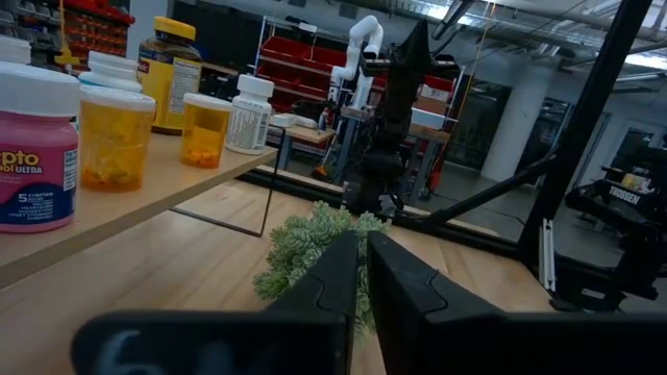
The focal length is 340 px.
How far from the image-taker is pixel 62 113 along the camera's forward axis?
164mm

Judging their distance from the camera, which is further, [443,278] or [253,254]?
[253,254]

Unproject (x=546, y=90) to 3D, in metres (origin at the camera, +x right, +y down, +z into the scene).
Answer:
(3.358, -1.605, 5.324)

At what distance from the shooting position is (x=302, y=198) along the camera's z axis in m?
0.783

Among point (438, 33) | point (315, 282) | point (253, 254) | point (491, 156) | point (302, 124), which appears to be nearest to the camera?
point (315, 282)

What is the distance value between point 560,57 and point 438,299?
262.56 inches

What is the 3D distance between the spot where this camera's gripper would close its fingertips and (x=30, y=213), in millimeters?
168

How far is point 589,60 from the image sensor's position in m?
5.281

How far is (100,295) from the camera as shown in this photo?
33.8 centimetres

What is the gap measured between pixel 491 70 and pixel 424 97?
9.820ft

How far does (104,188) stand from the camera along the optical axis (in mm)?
234

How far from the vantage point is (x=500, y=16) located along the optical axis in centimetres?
496.4

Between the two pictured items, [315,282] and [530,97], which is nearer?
[315,282]

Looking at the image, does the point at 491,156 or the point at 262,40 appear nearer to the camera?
the point at 262,40

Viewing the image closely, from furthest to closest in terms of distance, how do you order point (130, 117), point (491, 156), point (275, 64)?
point (491, 156) > point (275, 64) > point (130, 117)

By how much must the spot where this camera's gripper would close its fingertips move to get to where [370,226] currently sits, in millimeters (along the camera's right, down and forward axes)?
(24, 16, 221)

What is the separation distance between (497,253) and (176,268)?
662 mm

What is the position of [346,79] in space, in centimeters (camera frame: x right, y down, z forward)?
(8.0, -82.0, 248.6)

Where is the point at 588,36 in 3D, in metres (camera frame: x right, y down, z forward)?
(3.729, -2.272, 4.927)

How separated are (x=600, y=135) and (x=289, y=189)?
6.399 m

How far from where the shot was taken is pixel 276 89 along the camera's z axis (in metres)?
4.593

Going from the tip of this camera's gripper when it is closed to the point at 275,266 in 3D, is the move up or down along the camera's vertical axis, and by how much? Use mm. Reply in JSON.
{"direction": "down", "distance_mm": 50}

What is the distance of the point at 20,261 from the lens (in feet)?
0.487

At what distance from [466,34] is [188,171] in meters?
5.935

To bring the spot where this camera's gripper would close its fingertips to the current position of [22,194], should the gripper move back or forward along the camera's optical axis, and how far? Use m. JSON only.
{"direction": "forward", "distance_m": 0.050}

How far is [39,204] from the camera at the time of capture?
0.539 feet

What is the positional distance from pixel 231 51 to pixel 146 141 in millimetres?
5054
